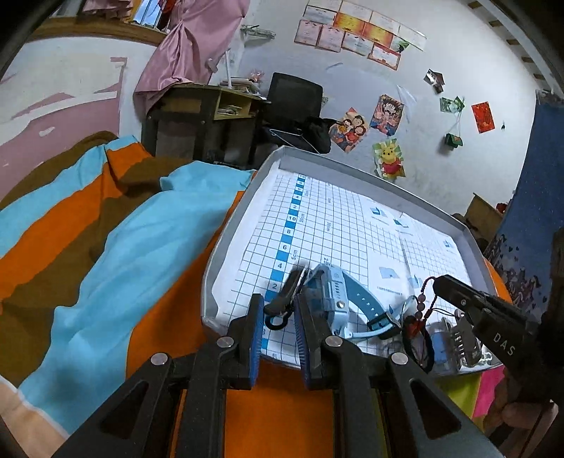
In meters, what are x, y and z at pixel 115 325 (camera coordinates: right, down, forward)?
(-0.147, 0.072, 0.145)

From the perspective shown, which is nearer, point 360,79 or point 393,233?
point 393,233

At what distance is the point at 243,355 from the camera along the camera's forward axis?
72 mm

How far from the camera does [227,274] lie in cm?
15.1

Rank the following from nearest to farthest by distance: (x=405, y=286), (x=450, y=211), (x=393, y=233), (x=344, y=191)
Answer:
(x=405, y=286) < (x=393, y=233) < (x=344, y=191) < (x=450, y=211)

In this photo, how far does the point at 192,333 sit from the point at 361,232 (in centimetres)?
19.3

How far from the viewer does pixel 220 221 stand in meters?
0.293

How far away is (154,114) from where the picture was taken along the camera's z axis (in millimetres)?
723

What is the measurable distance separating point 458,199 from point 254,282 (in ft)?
8.534

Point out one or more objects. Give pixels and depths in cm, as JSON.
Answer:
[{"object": "striped bedspread", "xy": [116, 247], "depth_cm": 20.7}]

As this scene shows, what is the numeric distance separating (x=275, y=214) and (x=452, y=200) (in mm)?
2495

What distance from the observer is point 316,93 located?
143.7 cm

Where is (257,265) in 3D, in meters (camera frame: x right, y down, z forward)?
(-0.017, 0.016, 0.171)

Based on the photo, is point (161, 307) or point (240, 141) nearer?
point (161, 307)

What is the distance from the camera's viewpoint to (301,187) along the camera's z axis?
0.855 feet

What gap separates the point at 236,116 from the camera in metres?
1.039

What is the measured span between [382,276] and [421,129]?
210.2 cm

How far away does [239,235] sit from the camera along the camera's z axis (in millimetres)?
171
